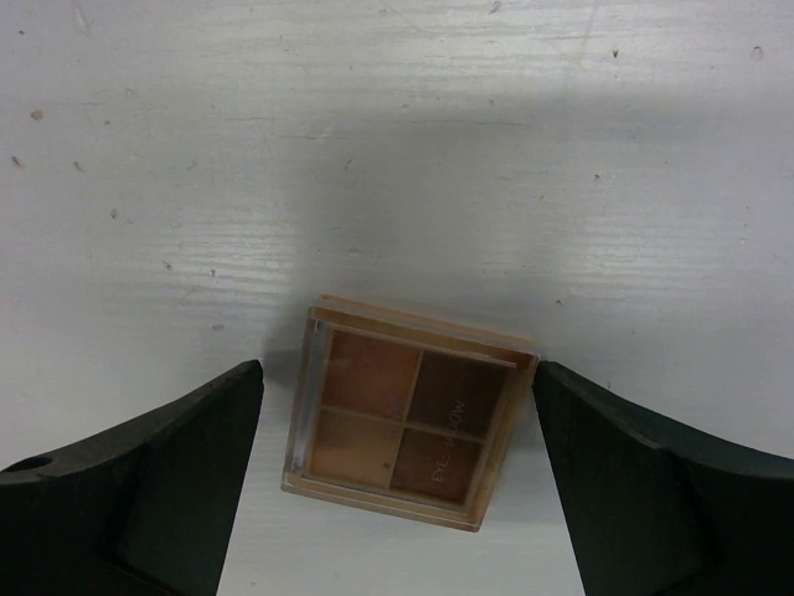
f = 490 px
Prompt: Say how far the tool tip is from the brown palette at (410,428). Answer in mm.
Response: 17 mm

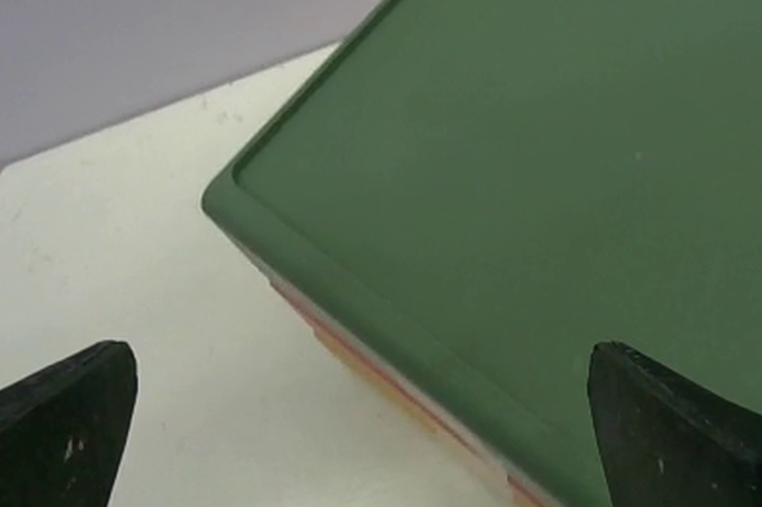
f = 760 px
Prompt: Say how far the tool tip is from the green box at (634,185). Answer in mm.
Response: 113 mm

